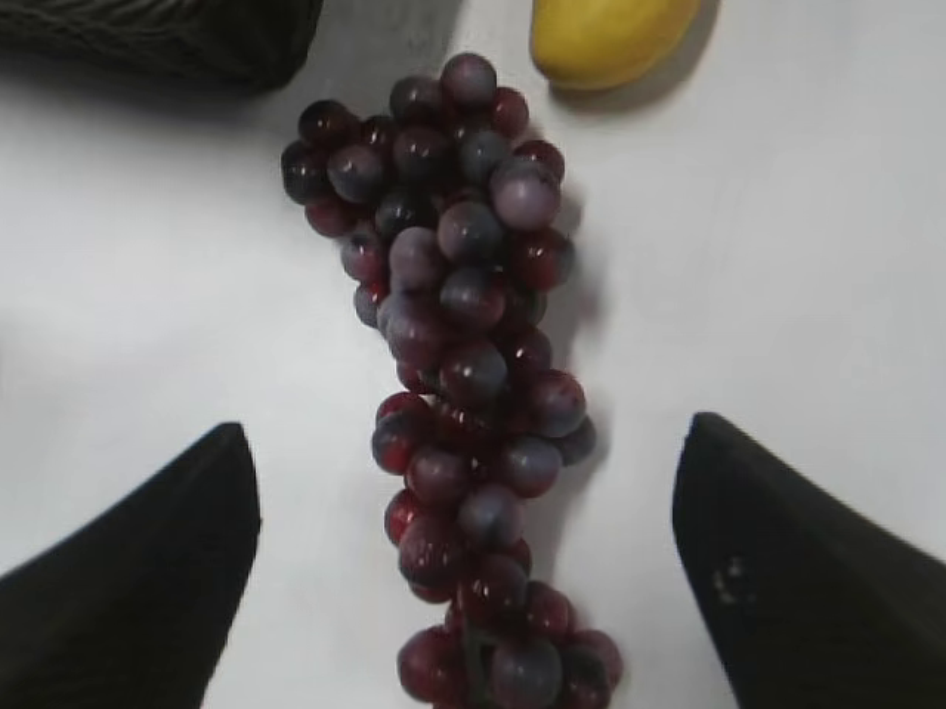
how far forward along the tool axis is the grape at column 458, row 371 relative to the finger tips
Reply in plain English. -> Ignoring sideways offset, the grape at column 458, row 371 is ahead of the fingertips along the gripper's pointing direction by 7.3 cm.
